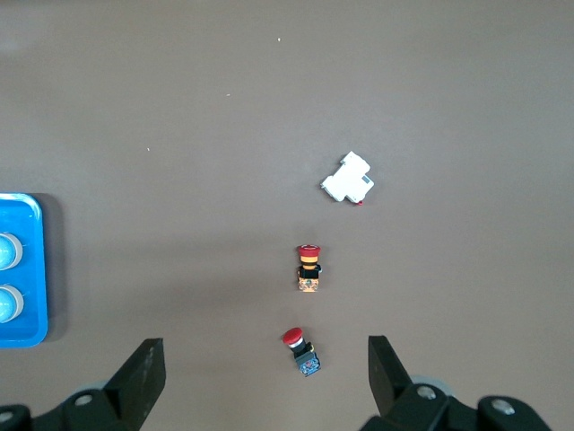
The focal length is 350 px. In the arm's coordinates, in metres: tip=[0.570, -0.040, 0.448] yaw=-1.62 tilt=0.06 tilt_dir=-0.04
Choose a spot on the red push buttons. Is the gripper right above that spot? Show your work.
Red push buttons: at (309, 268)
Going straight down, the gripper lands at: (280, 237)
Offset right in the picture ≈ 0.049 m
Offset up in the picture ≈ -0.051 m
Picture right, in the arm's axes = (cos(yaw), sin(yaw)) = (cos(-1.62), sin(-1.62)) = (-0.049, -0.999)
Picture up, in the arm's axes = (-sin(yaw), cos(yaw)) = (0.999, -0.049)
Move = offset right × picture right + offset up × picture up = 0.049 × (-0.049, -0.999) + (-0.051) × (0.999, -0.049) = (-0.053, -0.046) m
New position = tip + move = (0.570, -0.040) + (-0.053, -0.046) = (0.517, -0.086) m
Length of the move = √((-0.053)² + (-0.046)²) = 0.070 m
Lined up (within 0.02 m)? 0.070 ≥ 0.02, so no
